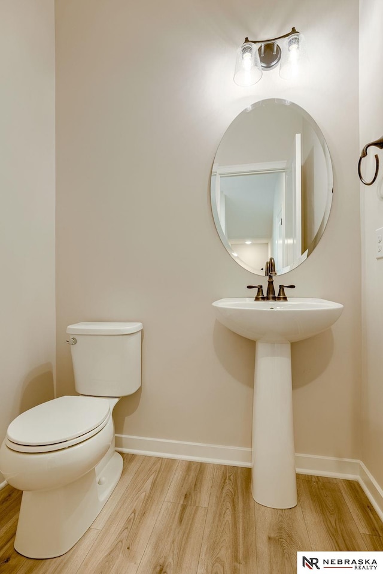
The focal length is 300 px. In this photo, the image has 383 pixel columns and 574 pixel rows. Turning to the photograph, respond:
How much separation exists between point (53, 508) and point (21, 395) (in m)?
0.64

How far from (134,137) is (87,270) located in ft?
2.60

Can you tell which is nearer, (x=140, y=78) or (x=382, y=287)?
(x=382, y=287)

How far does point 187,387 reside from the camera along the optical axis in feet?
5.41

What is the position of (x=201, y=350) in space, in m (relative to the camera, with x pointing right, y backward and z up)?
(0.05, -1.63, -0.34)

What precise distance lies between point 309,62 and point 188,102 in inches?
24.0

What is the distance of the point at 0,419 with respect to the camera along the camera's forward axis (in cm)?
140

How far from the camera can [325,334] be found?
1.49m

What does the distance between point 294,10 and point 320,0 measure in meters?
0.12

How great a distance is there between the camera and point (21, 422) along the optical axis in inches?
44.4

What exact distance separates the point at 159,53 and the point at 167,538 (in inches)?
88.7

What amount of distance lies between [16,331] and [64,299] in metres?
0.35

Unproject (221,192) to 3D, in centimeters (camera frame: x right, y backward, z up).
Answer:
(16, -159, 50)

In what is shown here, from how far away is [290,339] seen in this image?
122cm

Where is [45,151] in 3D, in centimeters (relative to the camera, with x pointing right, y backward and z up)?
(-82, -172, 77)

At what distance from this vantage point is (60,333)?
182 cm

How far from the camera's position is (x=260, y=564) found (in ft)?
3.35

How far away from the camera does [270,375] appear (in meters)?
1.29

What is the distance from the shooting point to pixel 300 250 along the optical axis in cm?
152

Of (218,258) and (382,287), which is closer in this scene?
(382,287)

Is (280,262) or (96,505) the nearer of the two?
(96,505)
